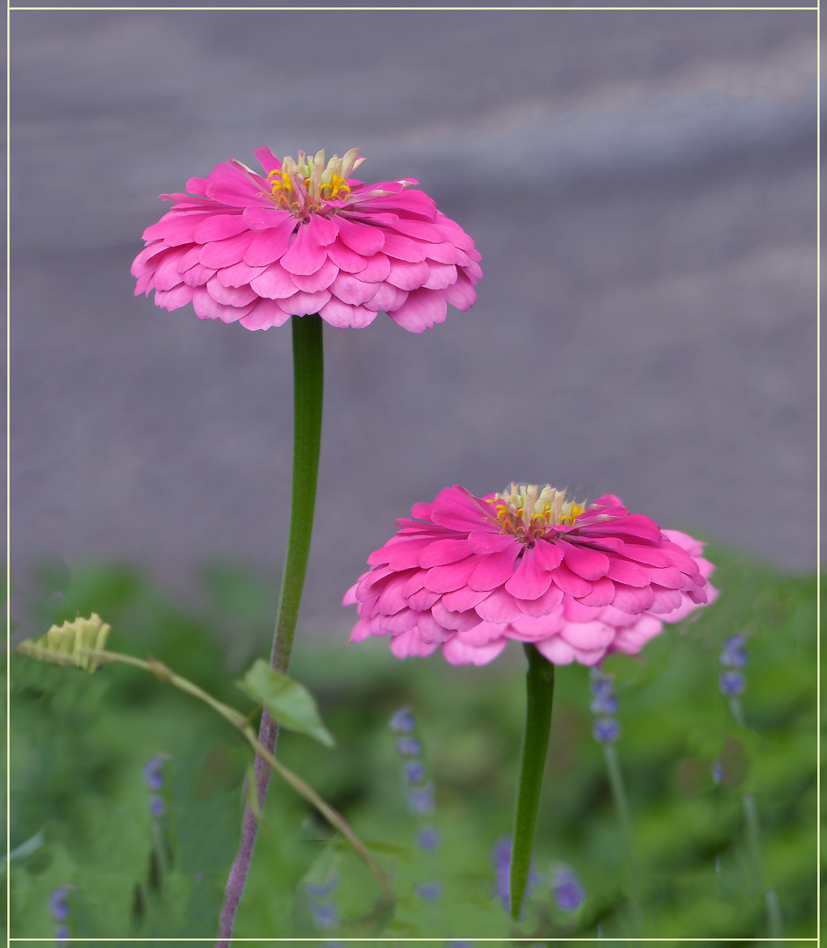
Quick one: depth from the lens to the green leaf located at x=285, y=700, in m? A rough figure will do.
Maybe 0.30 m.
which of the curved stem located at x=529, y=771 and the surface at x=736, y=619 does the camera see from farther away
The surface at x=736, y=619, it's more distant.
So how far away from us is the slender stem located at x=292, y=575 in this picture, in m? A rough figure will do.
0.36 m from the camera.
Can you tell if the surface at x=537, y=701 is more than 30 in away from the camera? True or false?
False.
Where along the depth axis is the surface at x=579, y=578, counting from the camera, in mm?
The surface at x=579, y=578 sits about 349 mm away.
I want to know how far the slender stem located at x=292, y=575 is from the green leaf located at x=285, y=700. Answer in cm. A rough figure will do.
roughly 7 cm
